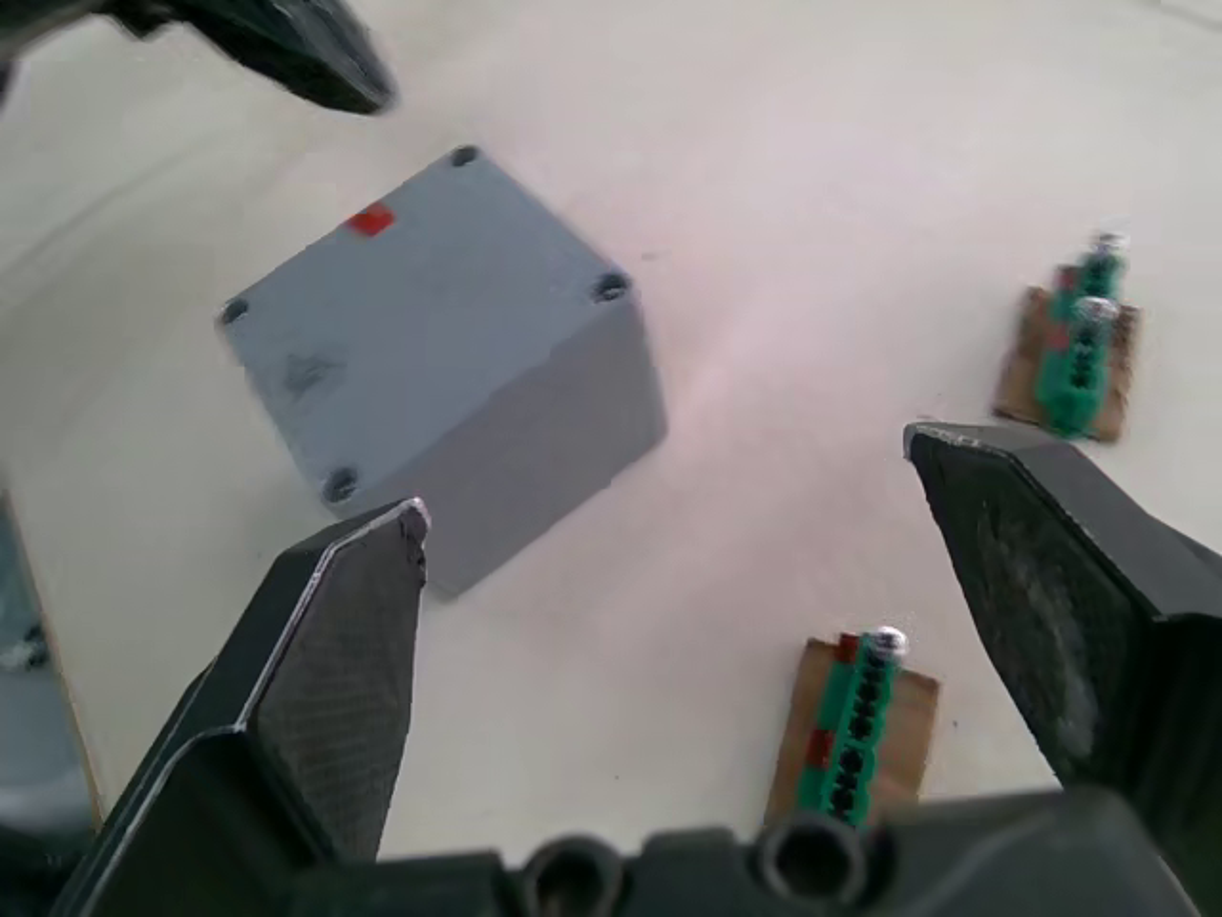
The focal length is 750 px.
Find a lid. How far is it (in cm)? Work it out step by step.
Location: (411, 316)
Opposite edges: (276, 422), (566, 228)
Size in pixels = √((566 − 276)² + (422 − 228)²) = 349 px
True size ≈ 7.3 cm
Depth = focal length × true size / size in pixels = 750 × 7.3 / 349 = 15.7 cm
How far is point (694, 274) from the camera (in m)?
0.221
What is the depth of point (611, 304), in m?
0.149
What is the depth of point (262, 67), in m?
0.194
